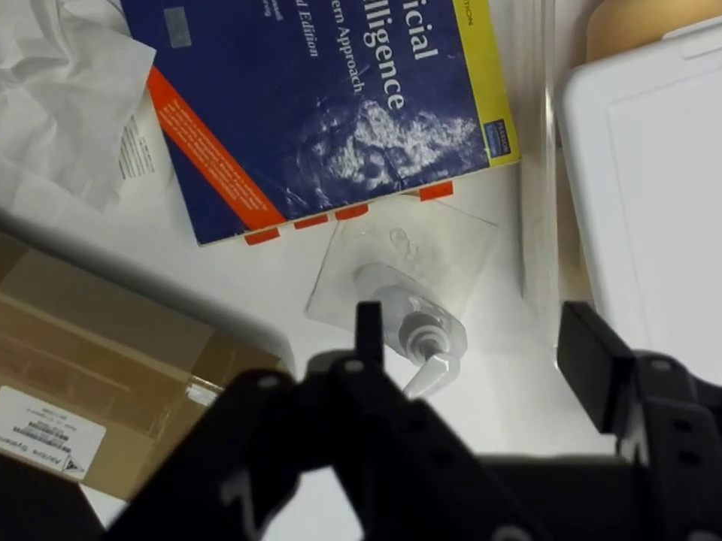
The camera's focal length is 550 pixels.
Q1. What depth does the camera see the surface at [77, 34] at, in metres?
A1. 0.384 m

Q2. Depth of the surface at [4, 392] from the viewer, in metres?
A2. 0.390 m

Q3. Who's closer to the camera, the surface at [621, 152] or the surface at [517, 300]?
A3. the surface at [621, 152]

